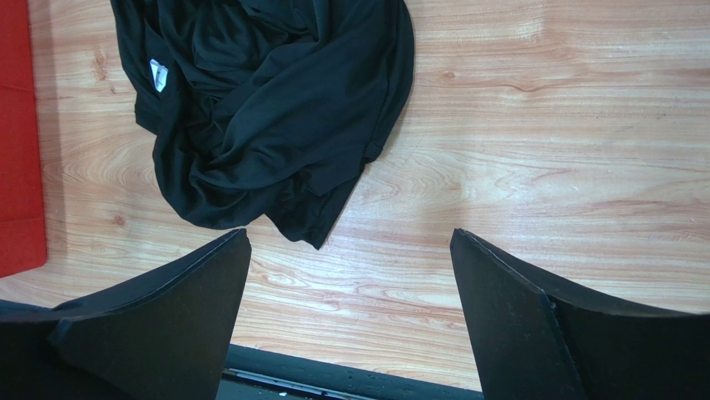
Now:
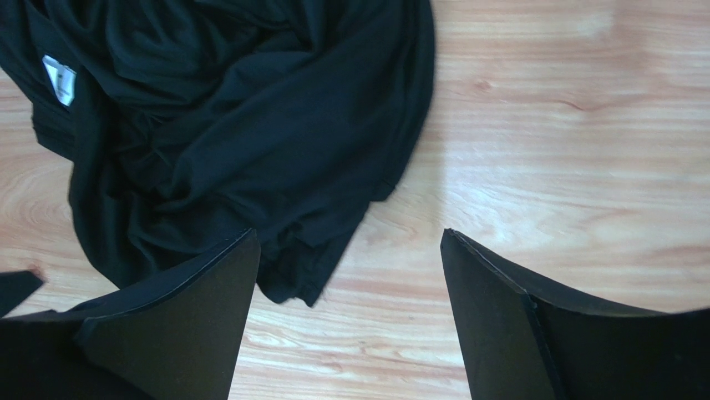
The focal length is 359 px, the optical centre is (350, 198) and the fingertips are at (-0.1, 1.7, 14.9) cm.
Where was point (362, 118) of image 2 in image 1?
[355, 91]
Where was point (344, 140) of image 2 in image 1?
[342, 108]
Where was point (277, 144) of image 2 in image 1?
[294, 108]
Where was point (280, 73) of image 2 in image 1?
[298, 57]
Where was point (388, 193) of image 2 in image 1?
[377, 153]
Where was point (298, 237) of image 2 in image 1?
[309, 189]
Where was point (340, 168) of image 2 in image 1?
[339, 129]
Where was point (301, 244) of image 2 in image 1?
[311, 195]
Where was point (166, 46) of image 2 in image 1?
[228, 44]
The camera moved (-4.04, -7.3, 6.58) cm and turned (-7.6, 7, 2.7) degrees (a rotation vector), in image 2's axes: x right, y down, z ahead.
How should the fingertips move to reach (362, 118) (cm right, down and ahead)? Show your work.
Same point in image 1: (355, 91)
Lens distortion: small
Without the rotation = (355, 91) rotated by (7.6, -7, -2.7) degrees = (304, 37)
Disparity in y = 37 − 118 = -81 px
Pixels from centre = 37 − 198 = -161 px
Depth = (focal length × move down − pixels from centre × move ahead) / disparity = (359 × (-7.3) − (-161) × 6.58) / (-81) = (-2620.7 − (-1059.38)) / (-81) = -1561.32 / (-81) = 19.3 cm
Right of the camera = (x − centre x) × depth / focal length = (362 − 350) × 19.3 / 359 = 0.6 cm
Down from the camera = (y − centre y) × depth / focal length = (118 − 198) × 19.3 / 359 = -4.3 cm
From the fingertips = (right, down, depth) − fingertips = (0.6, -4.3, 19.3) − (-0.1, 1.7, 14.9) = (0.7, -6.0, 4.4) cm
Between the fingers? no
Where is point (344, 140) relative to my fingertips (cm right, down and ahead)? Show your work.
Same point in image 1: (342, 108)
Lens distortion: small
Without the rotation = (342, 108) rotated by (7.6, -7, -2.7) degrees = (291, 56)
Disparity in y = 56 − 140 = -84 px
Pixels from centre = 56 − 198 = -142 px
Depth = (focal length × move down − pixels from centre × move ahead) / disparity = (359 × (-7.3) − (-142) × 6.58) / (-84) = (-2620.7 − (-934.36)) / (-84) = -1686.34 / (-84) = 20.1 cm
Right of the camera = (x − centre x) × depth / focal length = (344 − 350) × 20.1 / 359 = -0.3 cm
Down from the camera = (y − centre y) × depth / focal length = (140 − 198) × 20.1 / 359 = -3.2 cm
From the fingertips = (right, down, depth) − fingertips = (-0.3, -3.2, 20.1) − (-0.1, 1.7, 14.9) = (-0.2, -4.9, 5.2) cm
Between the fingers? no
